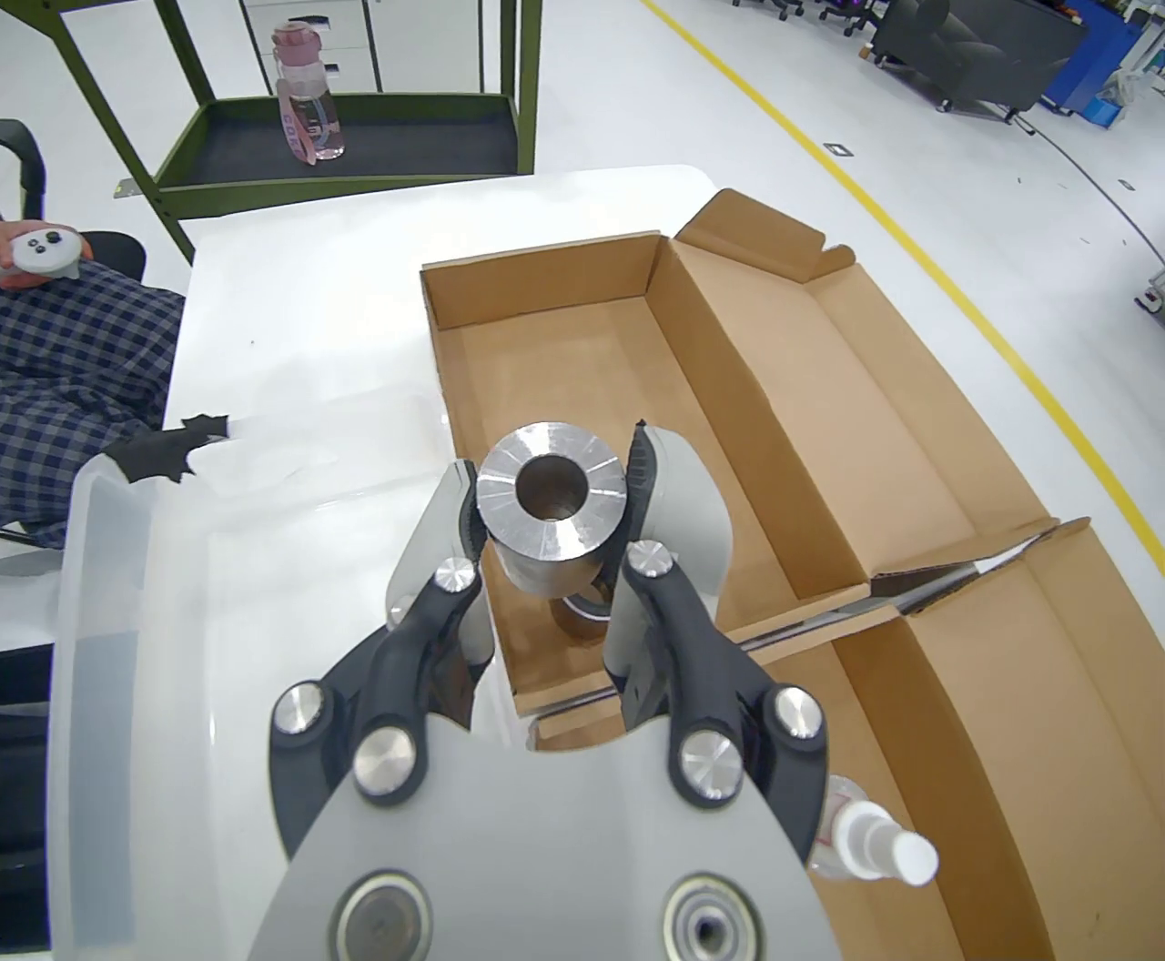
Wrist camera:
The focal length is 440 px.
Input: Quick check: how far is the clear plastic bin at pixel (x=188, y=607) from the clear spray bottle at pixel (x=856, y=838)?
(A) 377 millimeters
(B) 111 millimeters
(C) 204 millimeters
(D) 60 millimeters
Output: (A)
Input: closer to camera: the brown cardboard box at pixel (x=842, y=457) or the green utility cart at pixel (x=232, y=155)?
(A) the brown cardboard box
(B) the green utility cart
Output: (A)
